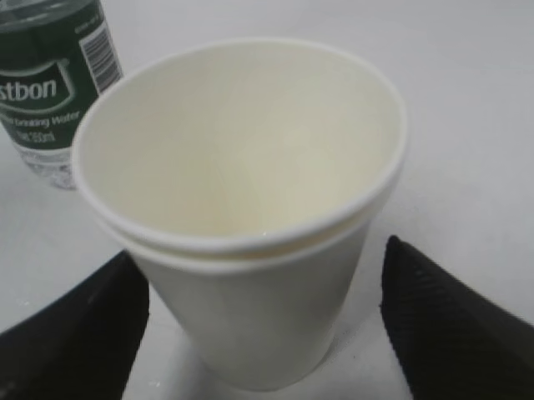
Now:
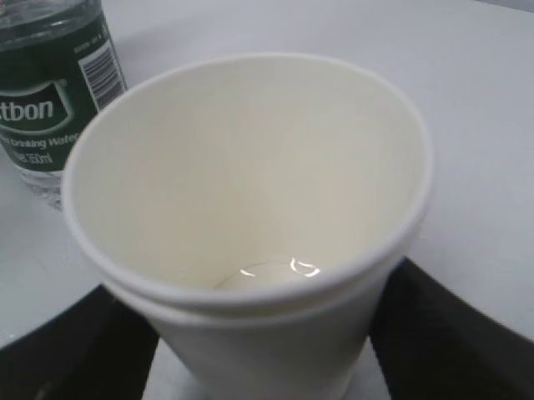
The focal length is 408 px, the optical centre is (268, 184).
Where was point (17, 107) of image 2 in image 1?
[22, 87]
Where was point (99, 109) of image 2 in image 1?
[100, 88]
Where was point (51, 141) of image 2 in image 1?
[54, 119]
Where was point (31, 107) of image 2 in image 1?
[35, 86]
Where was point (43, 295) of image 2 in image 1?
[55, 265]
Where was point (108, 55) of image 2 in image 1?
[104, 36]
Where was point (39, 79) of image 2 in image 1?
[42, 59]
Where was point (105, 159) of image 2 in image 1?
[127, 121]
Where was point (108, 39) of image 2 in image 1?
[104, 20]
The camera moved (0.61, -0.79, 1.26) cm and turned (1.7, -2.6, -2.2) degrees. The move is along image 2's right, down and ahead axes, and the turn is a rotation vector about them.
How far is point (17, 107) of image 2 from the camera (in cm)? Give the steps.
Match in image 1: (22, 87)
Lens distortion: small
Without the rotation = (22, 87) rotated by (-1.7, 2.6, 2.2) degrees = (52, 93)
Shift in x = 52 - 17 = 35 px
Pixels from centre = 52 - 268 = -216 px
Depth = (focal length * move right - pixels from centre * move ahead) / shift = (408 * 0.61 - (-216) * 1.26) / 35 = (248.88 - (-272.16)) / 35 = 521.04 / 35 = 14.9 cm
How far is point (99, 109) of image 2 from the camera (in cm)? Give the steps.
Match in image 1: (100, 88)
Lens distortion: small
Without the rotation = (100, 88) rotated by (-1.7, 2.6, 2.2) degrees = (126, 96)
Shift in x = 126 - 99 = 27 px
Pixels from centre = 126 - 268 = -142 px
Depth = (focal length * move right - pixels from centre * move ahead) / shift = (408 * 0.61 - (-142) * 1.26) / 27 = (248.88 - (-178.92)) / 27 = 427.8 / 27 = 15.8 cm
